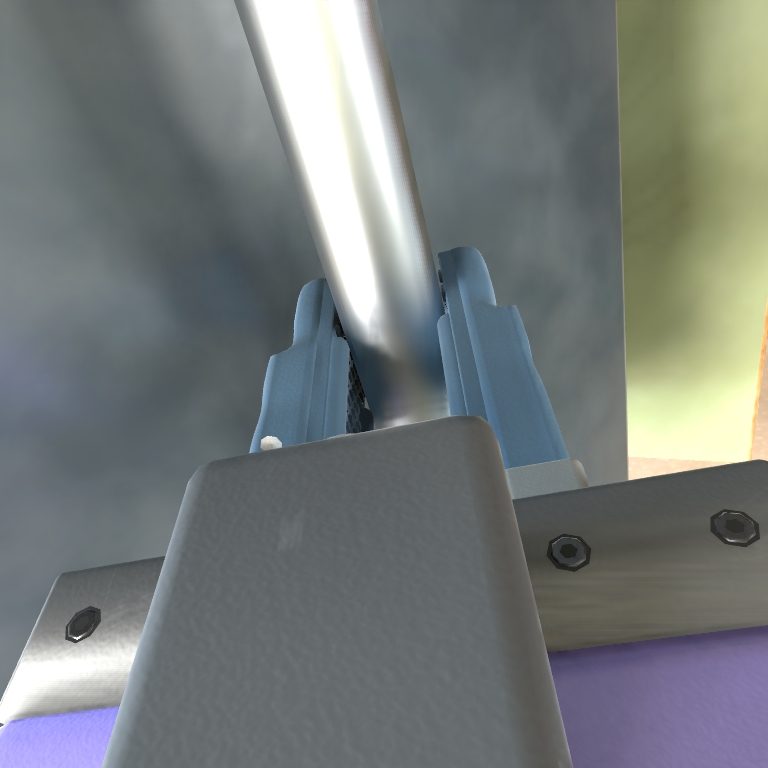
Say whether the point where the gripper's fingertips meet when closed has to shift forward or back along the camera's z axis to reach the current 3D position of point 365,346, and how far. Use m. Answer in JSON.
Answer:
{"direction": "back", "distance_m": 0.027}

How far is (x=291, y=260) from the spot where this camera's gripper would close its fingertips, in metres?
0.038

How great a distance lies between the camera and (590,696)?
0.055m

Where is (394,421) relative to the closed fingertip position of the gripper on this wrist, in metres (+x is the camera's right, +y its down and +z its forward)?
(-0.001, 0.029, -0.016)

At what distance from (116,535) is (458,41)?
0.586ft

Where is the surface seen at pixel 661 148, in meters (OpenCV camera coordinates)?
(0.187, -0.159, 0.397)

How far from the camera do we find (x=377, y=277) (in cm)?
11.9

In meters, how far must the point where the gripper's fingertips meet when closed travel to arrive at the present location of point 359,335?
0.031

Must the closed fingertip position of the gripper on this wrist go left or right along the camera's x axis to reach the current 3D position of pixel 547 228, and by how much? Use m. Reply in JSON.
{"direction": "right", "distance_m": 0.059}

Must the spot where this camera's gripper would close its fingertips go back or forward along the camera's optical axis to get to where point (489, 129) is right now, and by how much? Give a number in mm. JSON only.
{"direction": "forward", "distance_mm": 39}

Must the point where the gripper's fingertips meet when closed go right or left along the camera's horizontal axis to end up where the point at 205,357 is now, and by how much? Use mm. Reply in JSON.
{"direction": "left", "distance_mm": 55}

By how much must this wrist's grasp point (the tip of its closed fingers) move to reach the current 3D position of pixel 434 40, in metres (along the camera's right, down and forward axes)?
(0.011, -0.081, 0.017)

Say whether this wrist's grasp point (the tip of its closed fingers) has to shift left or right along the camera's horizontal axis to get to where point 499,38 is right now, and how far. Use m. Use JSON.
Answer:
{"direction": "right", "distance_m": 0.032}

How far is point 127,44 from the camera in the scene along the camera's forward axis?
0.132 metres

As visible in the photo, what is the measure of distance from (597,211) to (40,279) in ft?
0.663

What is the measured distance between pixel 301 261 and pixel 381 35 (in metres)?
0.079

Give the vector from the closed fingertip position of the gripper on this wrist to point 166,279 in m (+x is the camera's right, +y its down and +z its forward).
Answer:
(-0.061, -0.007, -0.003)

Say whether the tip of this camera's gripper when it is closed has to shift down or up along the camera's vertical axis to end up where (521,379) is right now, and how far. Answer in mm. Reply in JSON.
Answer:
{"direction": "down", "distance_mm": 19}

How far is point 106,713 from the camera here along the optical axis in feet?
0.214

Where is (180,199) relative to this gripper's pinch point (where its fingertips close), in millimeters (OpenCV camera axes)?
(-56, -27, -8)
